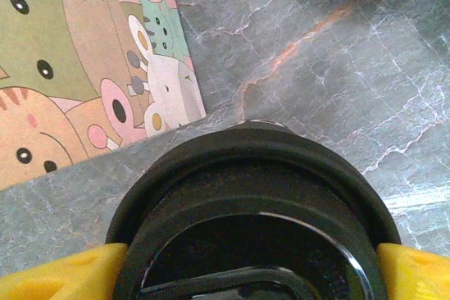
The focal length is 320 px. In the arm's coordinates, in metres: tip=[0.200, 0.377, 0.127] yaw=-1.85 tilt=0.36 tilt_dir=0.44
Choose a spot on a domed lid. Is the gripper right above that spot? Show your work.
Domed lid: pixel (249, 215)
Spot straight below the gripper: (253, 258)
Gap right in the image ≈ 0.002 m
Gap up in the image ≈ 0.019 m
Image right, in the arm's axes = (cos(yaw), sin(yaw)) = (cos(-1.85), sin(-1.85)) = (-0.276, -0.961)
Image up, in the arm's axes = (-sin(yaw), cos(yaw)) = (0.961, -0.276)
Move = gap right · image right + gap up · image up = 0.002 · (-0.276, -0.961) + 0.019 · (0.961, -0.276) = (0.018, -0.007) m
Target = tip + move = (0.200, 0.377) + (0.018, -0.007) = (0.218, 0.370) m
Distance to move = √(0.018² + (-0.007)²) = 0.019 m
Lined up (within 0.02 m)? 0.019 < 0.02, so yes
